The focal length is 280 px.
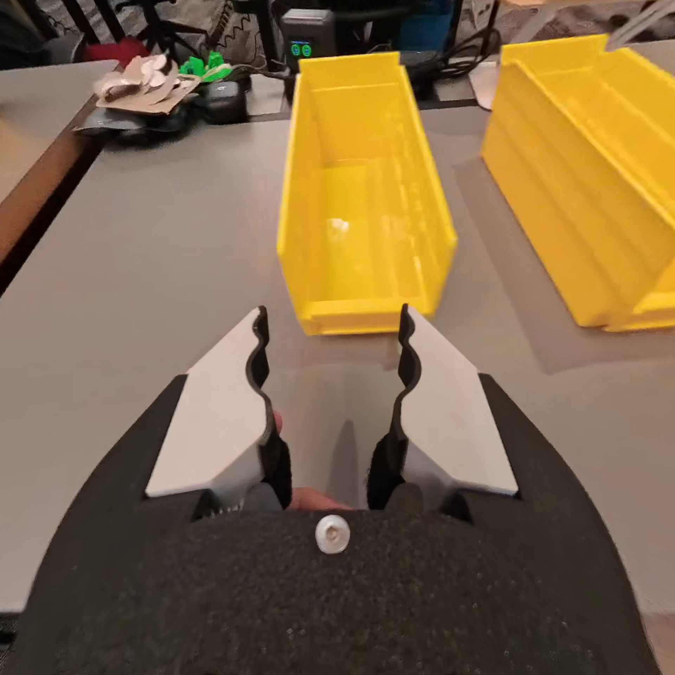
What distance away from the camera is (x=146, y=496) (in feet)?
0.193

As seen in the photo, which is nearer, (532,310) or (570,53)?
(532,310)

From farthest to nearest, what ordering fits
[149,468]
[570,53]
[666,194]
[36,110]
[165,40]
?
[165,40], [36,110], [570,53], [666,194], [149,468]

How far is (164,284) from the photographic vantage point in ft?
0.968

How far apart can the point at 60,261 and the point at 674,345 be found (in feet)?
1.977

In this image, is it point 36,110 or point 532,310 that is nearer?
point 532,310

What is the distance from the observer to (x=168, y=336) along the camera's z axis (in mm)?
264

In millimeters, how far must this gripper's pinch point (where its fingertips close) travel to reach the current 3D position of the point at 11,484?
276

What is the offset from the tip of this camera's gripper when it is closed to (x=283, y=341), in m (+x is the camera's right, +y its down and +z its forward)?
(-0.048, 0.018, 0.102)

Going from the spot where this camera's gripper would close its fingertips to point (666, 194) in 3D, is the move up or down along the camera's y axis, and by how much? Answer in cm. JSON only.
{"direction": "up", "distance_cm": 10.7}

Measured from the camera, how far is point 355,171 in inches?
14.54

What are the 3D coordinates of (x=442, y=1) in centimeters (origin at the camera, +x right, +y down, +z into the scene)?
(63.5, -204.1, 171.9)

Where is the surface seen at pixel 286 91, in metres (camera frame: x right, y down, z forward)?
(-0.086, -0.415, 0.478)

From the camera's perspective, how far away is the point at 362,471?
20.1 cm

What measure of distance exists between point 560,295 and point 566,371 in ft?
0.253

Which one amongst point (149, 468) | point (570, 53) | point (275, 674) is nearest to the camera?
point (275, 674)

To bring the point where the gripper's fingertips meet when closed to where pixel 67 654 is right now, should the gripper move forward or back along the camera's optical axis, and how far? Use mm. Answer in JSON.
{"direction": "back", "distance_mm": 114}

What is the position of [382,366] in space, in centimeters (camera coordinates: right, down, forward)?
(3.8, 2.5, 23.8)

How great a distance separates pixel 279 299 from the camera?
0.278 m

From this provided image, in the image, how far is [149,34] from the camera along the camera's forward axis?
2.095 metres

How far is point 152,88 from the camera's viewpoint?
0.420 meters

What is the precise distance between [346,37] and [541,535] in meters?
2.254

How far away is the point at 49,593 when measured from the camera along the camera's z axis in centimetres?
4.6

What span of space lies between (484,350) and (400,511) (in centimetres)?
21.7

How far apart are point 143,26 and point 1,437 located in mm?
3599

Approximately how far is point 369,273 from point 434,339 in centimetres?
18.9

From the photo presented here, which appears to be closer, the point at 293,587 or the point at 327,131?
the point at 293,587
